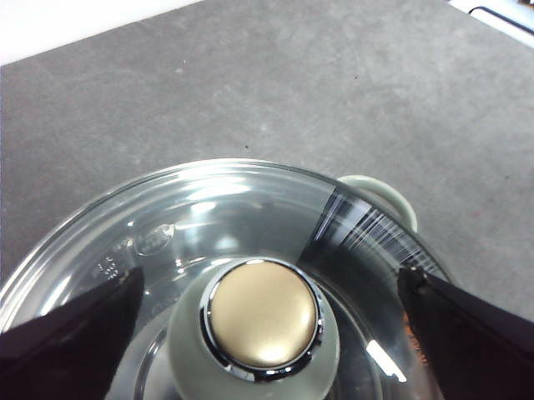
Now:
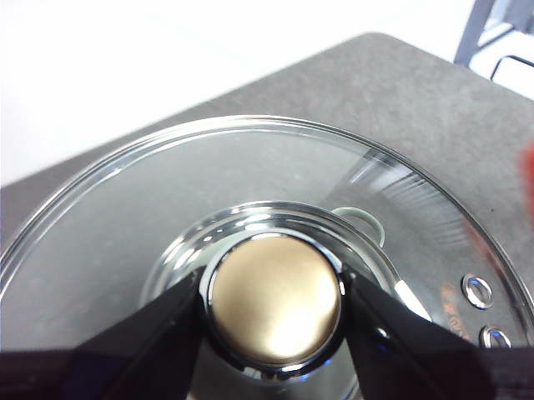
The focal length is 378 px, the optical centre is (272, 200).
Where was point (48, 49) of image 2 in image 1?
out of view
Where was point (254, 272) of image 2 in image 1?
moved
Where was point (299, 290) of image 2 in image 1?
moved
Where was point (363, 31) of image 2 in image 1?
out of view
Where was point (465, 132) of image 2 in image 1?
[465, 81]
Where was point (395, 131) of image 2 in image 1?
[385, 75]
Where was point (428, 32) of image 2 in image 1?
out of view
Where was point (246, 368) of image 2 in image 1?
moved
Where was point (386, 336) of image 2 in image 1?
on the gripper
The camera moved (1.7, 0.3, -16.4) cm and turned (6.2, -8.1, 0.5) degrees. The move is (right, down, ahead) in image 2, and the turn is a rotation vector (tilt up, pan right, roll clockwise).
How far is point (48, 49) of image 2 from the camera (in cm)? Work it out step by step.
Match in image 1: out of view, so can't triangulate
Estimated depth ≈ 53.7 cm
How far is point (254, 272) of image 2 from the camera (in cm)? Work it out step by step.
Match in image 1: it moved, so can't triangulate
Estimated depth ≈ 10.8 cm
